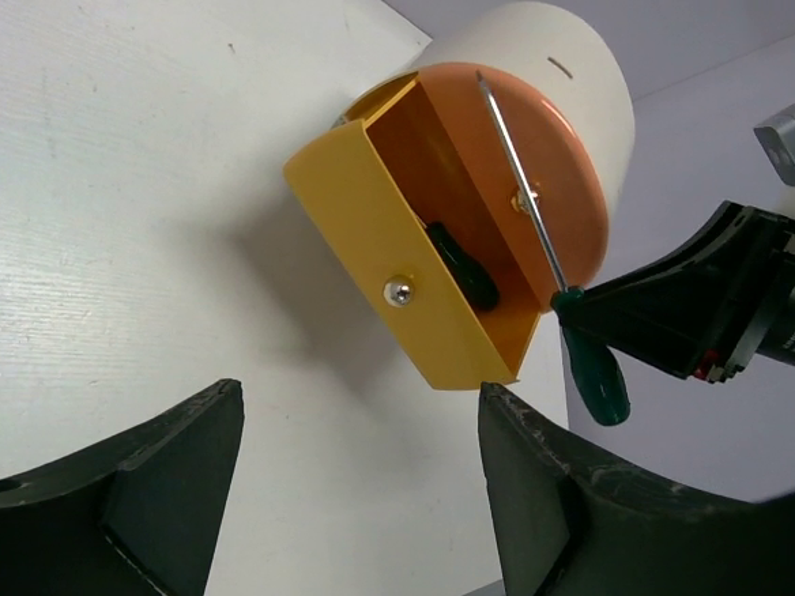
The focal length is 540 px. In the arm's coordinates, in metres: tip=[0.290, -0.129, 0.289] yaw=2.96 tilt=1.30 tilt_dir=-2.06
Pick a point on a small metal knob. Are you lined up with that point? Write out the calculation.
Small metal knob: at (398, 291)
Where the gripper would land if lowered vertically: (49, 440)
Offset right in the picture ≈ 0.162 m
Offset up in the picture ≈ 0.106 m
Picture right, in the arm's axes = (cos(yaw), sin(yaw)) = (cos(2.96), sin(2.96)) = (-0.984, 0.181)
Picture up, in the arm's axes = (-sin(yaw), cos(yaw)) = (-0.181, -0.984)
Move = offset right × picture right + offset up × picture up = 0.162 × (-0.984, 0.181) + 0.106 × (-0.181, -0.984) = (-0.179, -0.075) m
Target = tip + move = (0.290, -0.129) + (-0.179, -0.075) = (0.111, -0.204) m
Distance to move = √((-0.179)² + (-0.075)²) = 0.194 m
Lined up (within 0.02 m)? 0.194 ≥ 0.02, so no
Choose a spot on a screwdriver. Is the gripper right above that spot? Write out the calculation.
Screwdriver: at (598, 377)
Where the gripper would land if lowered vertically: (49, 440)
Offset right in the picture ≈ 0.243 m
Offset up in the picture ≈ 0.043 m
Picture right, in the arm's axes = (cos(yaw), sin(yaw)) = (cos(2.96), sin(2.96)) = (-0.984, 0.181)
Picture up, in the arm's axes = (-sin(yaw), cos(yaw)) = (-0.181, -0.984)
Move = offset right × picture right + offset up × picture up = 0.243 × (-0.984, 0.181) + 0.043 × (-0.181, -0.984) = (-0.247, 0.002) m
Target = tip + move = (0.290, -0.129) + (-0.247, 0.002) = (0.043, -0.127) m
Distance to move = √((-0.247)² + 0.002²) = 0.247 m
Lined up (within 0.02 m)? 0.247 ≥ 0.02, so no
